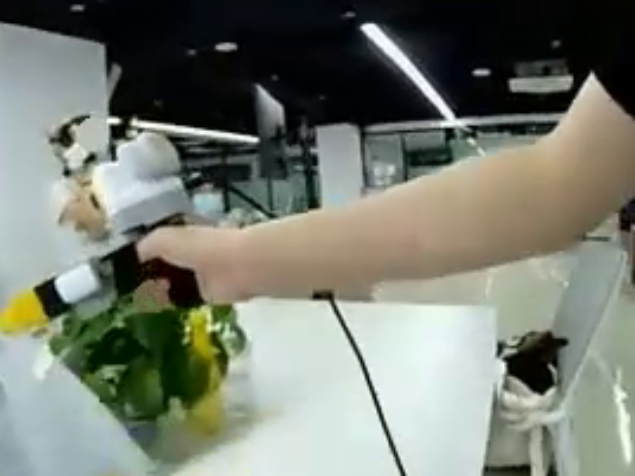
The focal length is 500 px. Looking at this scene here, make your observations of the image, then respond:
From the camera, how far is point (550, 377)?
3.535ft

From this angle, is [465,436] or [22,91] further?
[22,91]

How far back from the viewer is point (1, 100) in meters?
2.890

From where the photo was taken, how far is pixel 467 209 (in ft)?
1.146

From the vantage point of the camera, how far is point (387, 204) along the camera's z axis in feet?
1.185

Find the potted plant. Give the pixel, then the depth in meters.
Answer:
[145, 354], 0.690 meters

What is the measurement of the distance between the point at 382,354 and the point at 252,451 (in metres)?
0.561

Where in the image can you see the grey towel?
[41, 434]

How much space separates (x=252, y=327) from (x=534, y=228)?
1244 mm

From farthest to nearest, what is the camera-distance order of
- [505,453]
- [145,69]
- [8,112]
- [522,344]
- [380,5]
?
1. [145,69]
2. [380,5]
3. [8,112]
4. [522,344]
5. [505,453]

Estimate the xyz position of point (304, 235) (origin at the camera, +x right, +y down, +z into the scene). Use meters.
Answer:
(-0.009, -0.002, 0.359)

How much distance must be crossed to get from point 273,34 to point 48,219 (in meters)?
2.536

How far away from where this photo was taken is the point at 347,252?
0.357 m

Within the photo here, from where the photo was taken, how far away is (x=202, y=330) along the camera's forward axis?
2.520ft

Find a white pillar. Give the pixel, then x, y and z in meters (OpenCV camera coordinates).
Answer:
(15, 145), at (-2.065, -0.680, 2.991)

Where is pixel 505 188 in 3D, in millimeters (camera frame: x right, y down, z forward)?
(139, -36, 346)

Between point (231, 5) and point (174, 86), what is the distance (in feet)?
4.999

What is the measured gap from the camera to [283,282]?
0.360 metres

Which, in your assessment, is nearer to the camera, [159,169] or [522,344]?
[159,169]

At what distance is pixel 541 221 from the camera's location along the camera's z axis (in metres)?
0.345
